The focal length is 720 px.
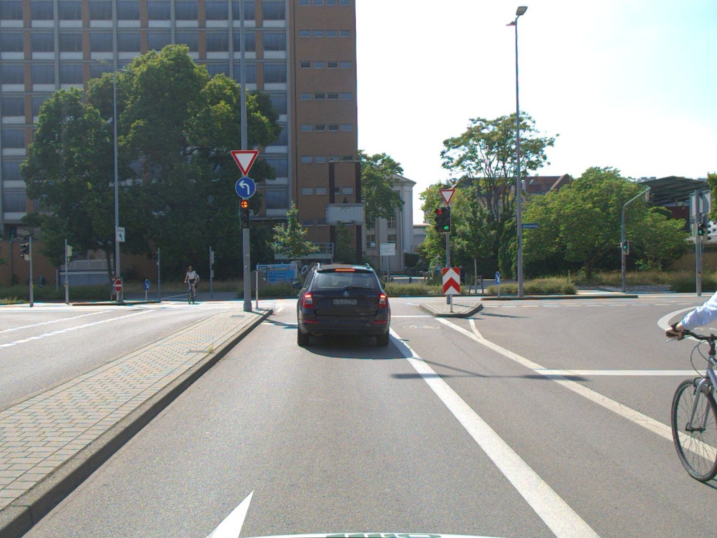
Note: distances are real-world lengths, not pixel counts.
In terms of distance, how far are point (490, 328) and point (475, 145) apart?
203ft

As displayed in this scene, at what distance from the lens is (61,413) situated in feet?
21.6

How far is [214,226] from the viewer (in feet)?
196

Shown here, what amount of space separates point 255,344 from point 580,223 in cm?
4151

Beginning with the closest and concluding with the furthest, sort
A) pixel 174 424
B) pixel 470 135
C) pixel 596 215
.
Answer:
pixel 174 424
pixel 596 215
pixel 470 135

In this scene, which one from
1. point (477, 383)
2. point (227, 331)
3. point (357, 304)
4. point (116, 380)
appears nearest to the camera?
point (116, 380)

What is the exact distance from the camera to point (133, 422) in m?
6.35

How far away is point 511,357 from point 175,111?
51.7m

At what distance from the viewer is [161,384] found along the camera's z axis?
8247mm

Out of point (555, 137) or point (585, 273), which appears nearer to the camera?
point (585, 273)

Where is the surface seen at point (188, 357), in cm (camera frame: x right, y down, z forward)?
(-251, 124, 1061)

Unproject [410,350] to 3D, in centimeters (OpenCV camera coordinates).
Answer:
(92, 137, 1276)

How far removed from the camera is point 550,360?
11678 mm

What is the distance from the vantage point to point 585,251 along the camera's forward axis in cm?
5504

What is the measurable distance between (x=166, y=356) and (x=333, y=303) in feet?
10.7

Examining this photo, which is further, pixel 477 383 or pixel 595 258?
pixel 595 258

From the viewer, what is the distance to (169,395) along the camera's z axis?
25.5 feet

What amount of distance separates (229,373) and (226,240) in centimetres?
5146

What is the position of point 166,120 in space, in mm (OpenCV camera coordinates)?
(-15512, -11358, 57945)

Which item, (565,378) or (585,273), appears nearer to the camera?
(565,378)

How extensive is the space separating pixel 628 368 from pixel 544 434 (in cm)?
459

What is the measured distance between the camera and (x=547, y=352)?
41.7 ft

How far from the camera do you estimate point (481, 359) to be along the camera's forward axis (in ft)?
38.6
